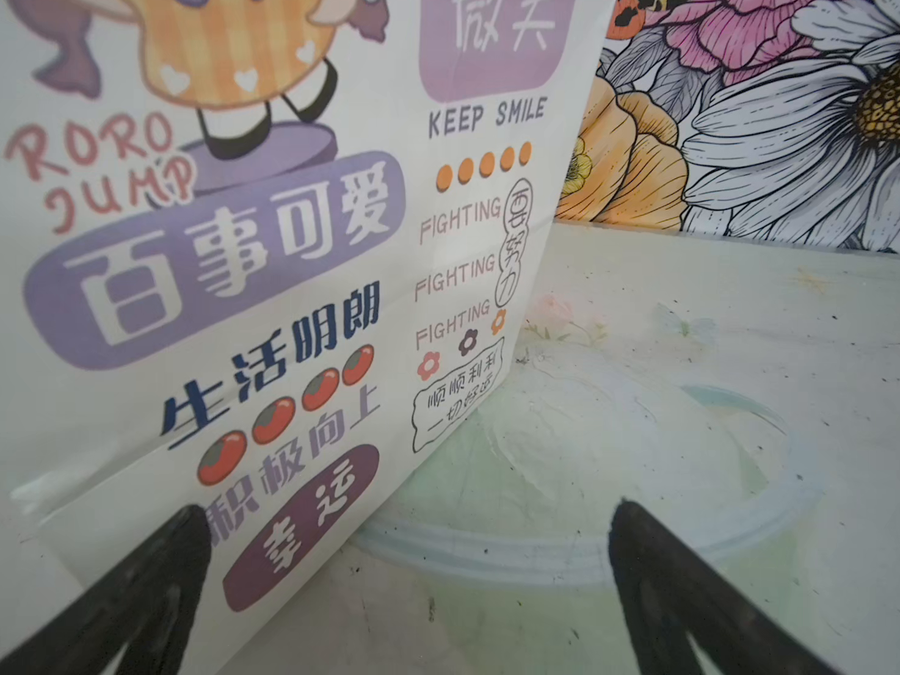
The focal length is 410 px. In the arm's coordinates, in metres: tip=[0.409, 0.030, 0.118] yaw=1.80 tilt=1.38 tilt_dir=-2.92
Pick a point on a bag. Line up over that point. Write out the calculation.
Bag: pixel (204, 167)
Where the gripper would land: (402, 670)
Gap right in the picture ≈ -0.042 m
Gap up in the picture ≈ 0.036 m
Picture right, in the arm's axes = (cos(yaw), sin(yaw)) = (cos(1.80), sin(1.80)) = (-0.227, 0.974)
Picture up, in the arm's axes = (-sin(yaw), cos(yaw)) = (-0.974, -0.227)
Move = gap right * picture right + gap up * picture up = -0.042 * (-0.227, 0.974) + 0.036 * (-0.974, -0.227) = (-0.026, -0.049) m
Goal = tip + move = (0.409, 0.030) + (-0.026, -0.049) = (0.383, -0.019) m
Distance to move = sqrt((-0.026)^2 + (-0.049)^2) = 0.055 m
Lined up before moving (within 0.02 m)? 0.055 >= 0.02, so no
